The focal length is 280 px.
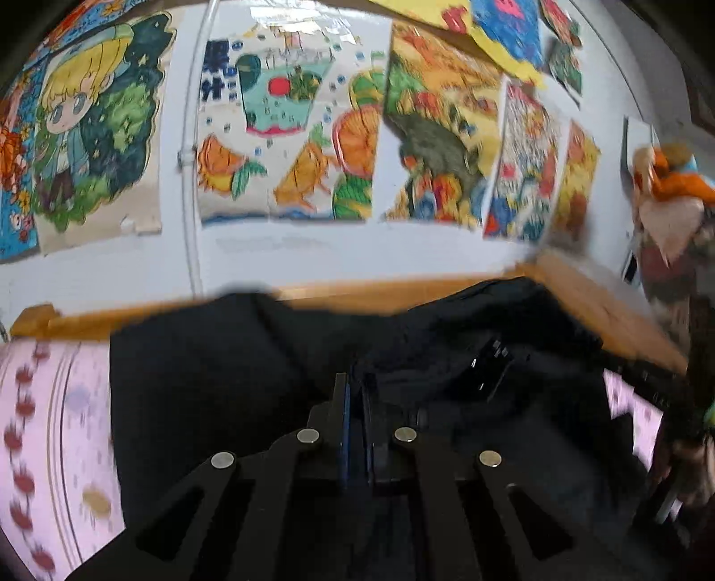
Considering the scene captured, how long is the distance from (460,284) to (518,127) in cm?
38.3

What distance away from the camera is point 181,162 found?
27.0 cm

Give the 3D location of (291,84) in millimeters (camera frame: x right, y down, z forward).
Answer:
(-83, -301, 266)

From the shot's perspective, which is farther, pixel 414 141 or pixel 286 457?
pixel 414 141

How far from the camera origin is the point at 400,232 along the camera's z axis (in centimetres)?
45.6

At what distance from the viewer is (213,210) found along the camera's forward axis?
325 mm

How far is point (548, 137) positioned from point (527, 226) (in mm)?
253

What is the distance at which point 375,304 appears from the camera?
43.0cm

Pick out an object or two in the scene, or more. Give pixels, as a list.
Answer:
- black garment [233,385]

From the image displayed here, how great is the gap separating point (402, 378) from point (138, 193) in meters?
0.39

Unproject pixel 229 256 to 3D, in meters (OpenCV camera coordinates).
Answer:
(-0.182, -0.080, 0.371)

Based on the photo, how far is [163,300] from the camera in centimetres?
35.8

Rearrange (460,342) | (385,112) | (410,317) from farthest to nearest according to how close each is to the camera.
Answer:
(385,112), (410,317), (460,342)

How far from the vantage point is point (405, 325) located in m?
0.21

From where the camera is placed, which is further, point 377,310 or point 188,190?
point 377,310

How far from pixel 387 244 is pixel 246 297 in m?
0.31

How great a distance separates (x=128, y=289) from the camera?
0.32m

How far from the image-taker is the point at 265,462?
6.3 centimetres
